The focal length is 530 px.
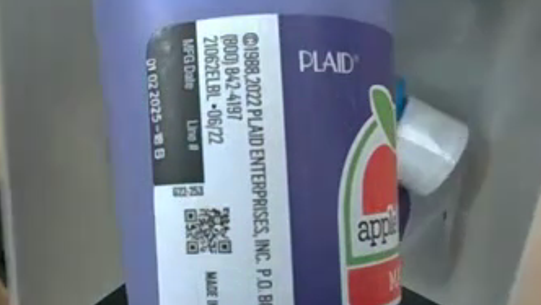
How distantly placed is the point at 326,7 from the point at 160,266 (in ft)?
0.13

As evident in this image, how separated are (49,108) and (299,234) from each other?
3.82 inches

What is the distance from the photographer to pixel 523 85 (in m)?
0.19

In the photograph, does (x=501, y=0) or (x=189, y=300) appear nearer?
(x=189, y=300)

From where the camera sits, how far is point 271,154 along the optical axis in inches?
2.56

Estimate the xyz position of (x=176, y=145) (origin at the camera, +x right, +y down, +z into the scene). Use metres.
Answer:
(-0.012, -0.001, 0.066)

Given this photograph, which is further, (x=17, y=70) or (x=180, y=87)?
(x=17, y=70)

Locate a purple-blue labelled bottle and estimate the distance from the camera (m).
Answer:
(246, 181), 0.064 m

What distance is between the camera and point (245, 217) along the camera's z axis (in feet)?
0.21

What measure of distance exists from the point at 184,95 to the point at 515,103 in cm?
15.4

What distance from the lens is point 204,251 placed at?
6.4 centimetres

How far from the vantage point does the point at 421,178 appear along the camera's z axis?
0.595 feet

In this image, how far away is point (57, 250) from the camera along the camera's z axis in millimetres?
147

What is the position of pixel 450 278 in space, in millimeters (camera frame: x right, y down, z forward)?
(68, 48, 206)

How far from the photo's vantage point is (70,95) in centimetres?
14.1

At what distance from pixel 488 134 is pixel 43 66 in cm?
14.6

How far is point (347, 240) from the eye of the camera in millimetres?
68

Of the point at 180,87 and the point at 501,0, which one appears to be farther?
the point at 501,0
